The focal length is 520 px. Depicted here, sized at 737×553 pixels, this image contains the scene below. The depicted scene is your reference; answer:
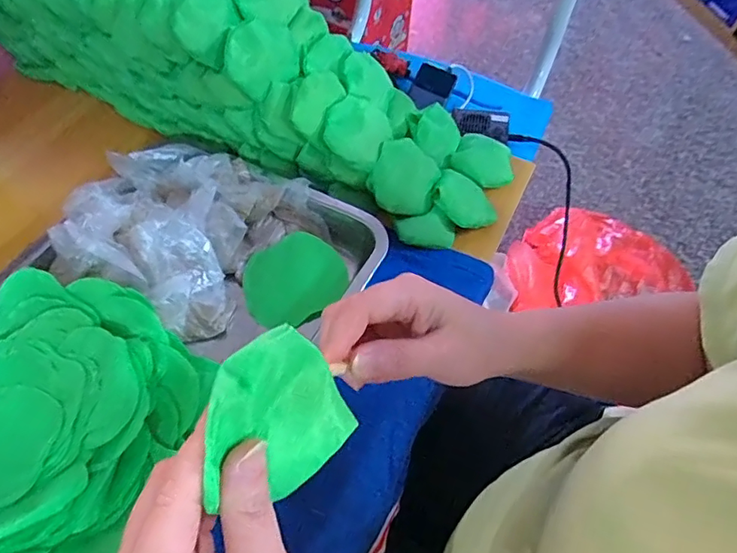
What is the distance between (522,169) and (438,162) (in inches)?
4.31

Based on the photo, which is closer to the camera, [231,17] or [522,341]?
[522,341]

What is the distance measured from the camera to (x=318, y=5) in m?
1.185

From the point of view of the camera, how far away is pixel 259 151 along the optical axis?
0.521 meters

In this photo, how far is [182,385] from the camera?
388 millimetres

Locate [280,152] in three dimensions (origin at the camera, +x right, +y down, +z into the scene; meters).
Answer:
(-0.087, -0.122, 0.510)

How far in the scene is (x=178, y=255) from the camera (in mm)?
435

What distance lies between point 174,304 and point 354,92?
0.857 ft

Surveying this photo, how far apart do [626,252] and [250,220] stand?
95.0 cm

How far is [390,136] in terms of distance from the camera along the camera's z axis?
0.505 meters

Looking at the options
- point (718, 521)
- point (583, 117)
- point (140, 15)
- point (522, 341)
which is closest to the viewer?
point (718, 521)

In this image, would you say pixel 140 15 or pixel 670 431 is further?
pixel 140 15

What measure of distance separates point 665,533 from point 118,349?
0.353 meters

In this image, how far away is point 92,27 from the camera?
0.518 meters

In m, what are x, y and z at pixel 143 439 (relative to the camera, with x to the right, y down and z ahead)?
(-0.156, 0.113, 0.360)

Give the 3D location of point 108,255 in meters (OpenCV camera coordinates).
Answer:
(-0.211, -0.017, 0.420)

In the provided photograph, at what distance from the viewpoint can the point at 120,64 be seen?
533 mm

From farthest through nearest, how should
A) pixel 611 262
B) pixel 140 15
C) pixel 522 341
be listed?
pixel 611 262, pixel 140 15, pixel 522 341

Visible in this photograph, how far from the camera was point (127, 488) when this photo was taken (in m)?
0.349

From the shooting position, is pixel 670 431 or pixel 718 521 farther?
pixel 670 431

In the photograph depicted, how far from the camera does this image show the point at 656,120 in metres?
1.920

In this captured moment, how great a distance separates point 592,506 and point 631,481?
0.025 metres

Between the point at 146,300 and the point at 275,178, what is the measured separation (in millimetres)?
167
